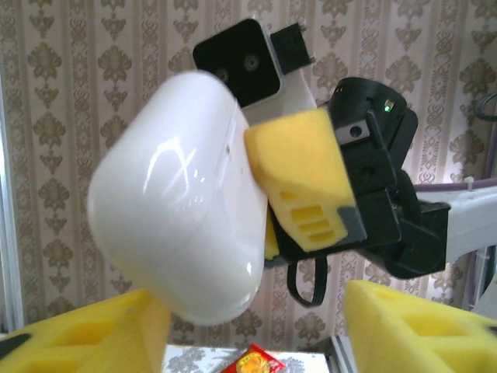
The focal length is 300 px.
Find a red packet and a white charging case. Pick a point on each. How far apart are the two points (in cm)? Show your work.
Red packet: at (256, 360), depth ≈ 56.2 cm
White charging case: at (178, 205), depth ≈ 5.2 cm
Gap across the image ≈ 32.3 cm
Depth gap = 56.2 - 5.2 = 51.0 cm
Distance = √(gap across the image² + depth gap²) = √(32.3² + 51.0²) = 60.4 cm
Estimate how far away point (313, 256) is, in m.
0.140
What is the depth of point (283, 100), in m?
0.169
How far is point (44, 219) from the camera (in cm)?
65.2
